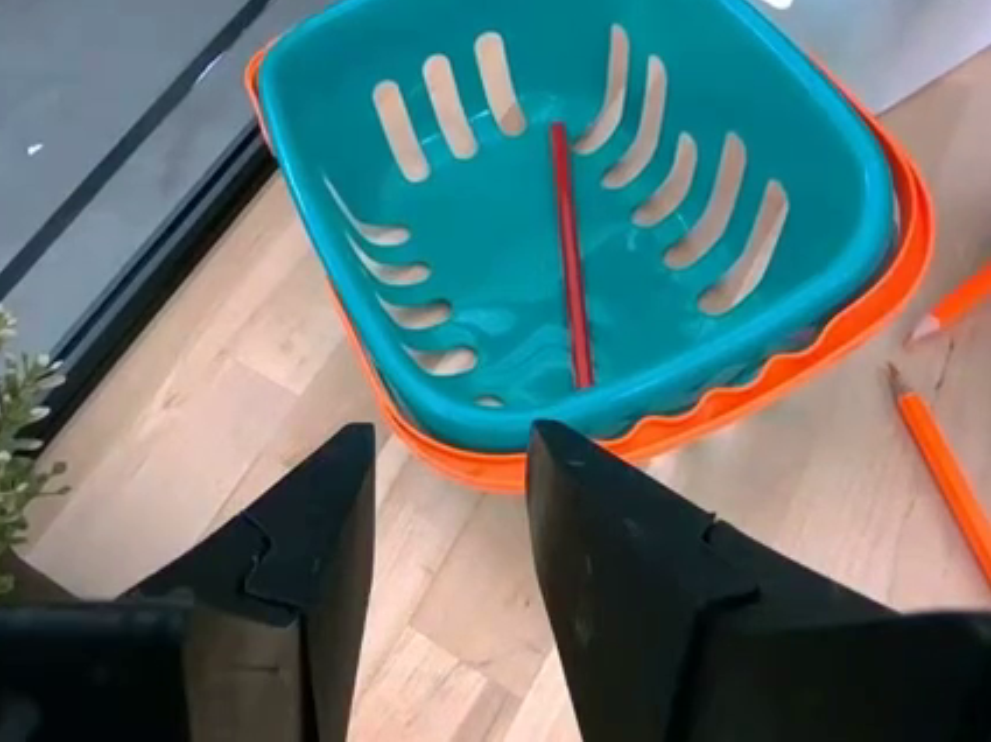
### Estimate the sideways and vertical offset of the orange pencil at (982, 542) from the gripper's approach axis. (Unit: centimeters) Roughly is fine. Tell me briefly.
It's 18 cm right and 9 cm down.

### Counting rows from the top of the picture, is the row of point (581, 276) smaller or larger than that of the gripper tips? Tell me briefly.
The row number is smaller for point (581, 276).

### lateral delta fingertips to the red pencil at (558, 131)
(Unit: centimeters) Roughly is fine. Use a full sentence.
Relative to the jaws, the side-to-side position of the red pencil at (558, 131) is 7 cm right.

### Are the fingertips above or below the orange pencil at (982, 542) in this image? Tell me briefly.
The fingertips appear above the orange pencil at (982, 542) in the image.

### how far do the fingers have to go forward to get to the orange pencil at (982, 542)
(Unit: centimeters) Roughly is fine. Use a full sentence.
Moving straight along its axis, the tool tip reaches the level of the orange pencil at (982, 542) after 10 cm.

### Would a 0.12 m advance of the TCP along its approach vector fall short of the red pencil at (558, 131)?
Yes

